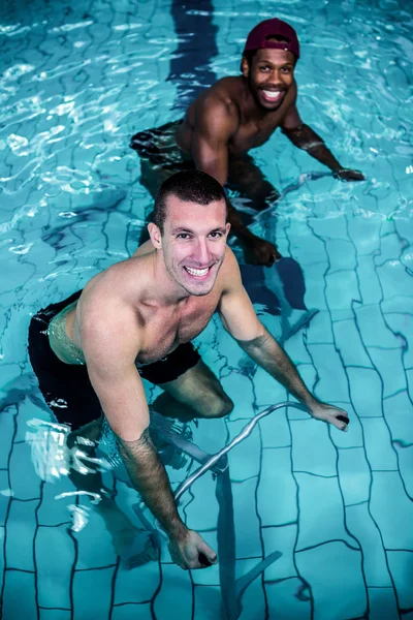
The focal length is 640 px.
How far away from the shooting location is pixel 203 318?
2.62 metres

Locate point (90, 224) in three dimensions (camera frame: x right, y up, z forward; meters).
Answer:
(-0.77, 0.56, 4.20)

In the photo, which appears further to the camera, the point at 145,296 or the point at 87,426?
the point at 87,426

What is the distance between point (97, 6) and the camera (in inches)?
256

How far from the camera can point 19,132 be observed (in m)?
4.96

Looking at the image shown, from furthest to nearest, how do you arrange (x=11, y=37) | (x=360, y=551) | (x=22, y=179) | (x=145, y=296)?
1. (x=11, y=37)
2. (x=22, y=179)
3. (x=360, y=551)
4. (x=145, y=296)

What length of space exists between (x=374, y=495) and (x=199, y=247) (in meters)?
1.54

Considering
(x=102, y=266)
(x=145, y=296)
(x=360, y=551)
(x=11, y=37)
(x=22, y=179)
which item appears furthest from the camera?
(x=11, y=37)

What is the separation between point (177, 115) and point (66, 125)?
2.90 ft

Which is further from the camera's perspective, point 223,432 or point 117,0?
point 117,0

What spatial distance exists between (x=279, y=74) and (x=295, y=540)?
2449mm

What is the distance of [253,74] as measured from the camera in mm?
3600

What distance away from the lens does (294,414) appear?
10.7 ft

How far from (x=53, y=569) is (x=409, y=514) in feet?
5.19

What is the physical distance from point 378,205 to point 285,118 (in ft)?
2.90

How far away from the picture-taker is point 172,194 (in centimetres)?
220

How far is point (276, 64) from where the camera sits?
3.54m

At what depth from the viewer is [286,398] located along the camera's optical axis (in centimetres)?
335

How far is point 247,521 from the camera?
284cm

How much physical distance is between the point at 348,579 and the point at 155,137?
9.20 feet

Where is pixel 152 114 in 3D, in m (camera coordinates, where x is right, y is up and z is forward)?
(-0.44, 1.58, 5.14)

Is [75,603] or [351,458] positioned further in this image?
[351,458]

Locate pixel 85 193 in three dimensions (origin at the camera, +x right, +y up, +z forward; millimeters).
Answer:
(-848, 812, 4449)
